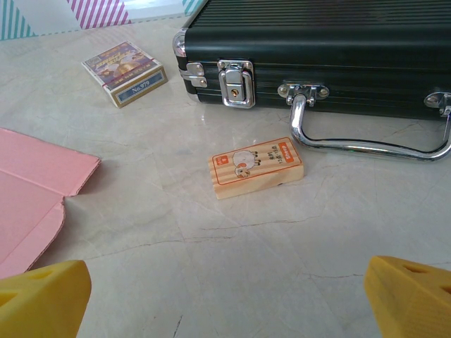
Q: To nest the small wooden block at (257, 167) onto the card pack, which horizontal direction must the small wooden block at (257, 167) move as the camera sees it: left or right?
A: left
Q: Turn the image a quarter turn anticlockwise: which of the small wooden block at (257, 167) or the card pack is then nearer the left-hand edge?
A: the card pack
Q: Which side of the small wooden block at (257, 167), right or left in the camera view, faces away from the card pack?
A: right
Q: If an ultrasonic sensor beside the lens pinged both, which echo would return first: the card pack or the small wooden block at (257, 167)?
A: the small wooden block
